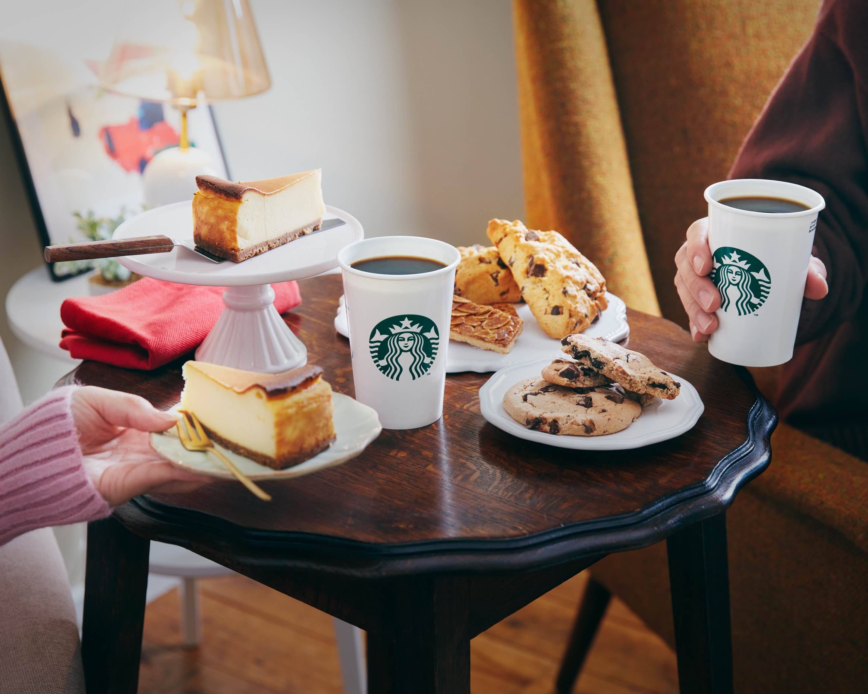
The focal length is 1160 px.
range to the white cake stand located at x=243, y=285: 88 centimeters
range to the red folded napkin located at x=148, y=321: 100 centimeters
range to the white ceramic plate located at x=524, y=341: 101 centimeters
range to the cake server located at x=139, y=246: 88 centimeters
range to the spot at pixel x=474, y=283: 105 centimeters
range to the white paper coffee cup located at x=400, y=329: 82 centimeters
